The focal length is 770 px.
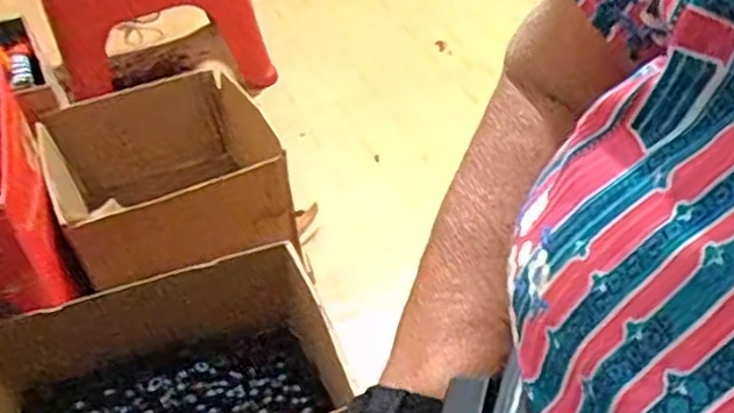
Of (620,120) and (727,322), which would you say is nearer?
(727,322)

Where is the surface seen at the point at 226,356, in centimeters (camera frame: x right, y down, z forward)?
(-16.1, 17.5, 90.7)

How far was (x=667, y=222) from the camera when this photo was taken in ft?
0.570

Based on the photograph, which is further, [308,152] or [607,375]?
[308,152]

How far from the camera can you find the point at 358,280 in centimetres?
192.8

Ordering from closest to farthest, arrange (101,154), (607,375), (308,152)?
(607,375), (101,154), (308,152)

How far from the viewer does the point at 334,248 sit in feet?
6.073

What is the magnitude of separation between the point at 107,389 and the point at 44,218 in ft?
0.743

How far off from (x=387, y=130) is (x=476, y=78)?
0.272m

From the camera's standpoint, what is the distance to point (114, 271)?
0.981m

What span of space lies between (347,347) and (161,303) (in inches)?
52.16

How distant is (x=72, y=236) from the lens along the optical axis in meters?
0.957

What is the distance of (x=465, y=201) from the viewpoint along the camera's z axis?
302mm

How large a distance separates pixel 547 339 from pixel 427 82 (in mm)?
1647

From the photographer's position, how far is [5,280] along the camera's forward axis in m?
0.885

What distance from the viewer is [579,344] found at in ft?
0.621

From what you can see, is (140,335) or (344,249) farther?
(344,249)

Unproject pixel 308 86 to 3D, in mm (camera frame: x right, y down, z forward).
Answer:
(-122, -258, 1716)

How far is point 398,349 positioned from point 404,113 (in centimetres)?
153.2

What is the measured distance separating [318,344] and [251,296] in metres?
0.098

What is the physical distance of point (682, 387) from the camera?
164mm

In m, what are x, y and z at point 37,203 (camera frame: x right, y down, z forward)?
(-0.388, -0.002, 0.961)

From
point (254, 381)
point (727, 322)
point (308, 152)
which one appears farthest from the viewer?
point (308, 152)
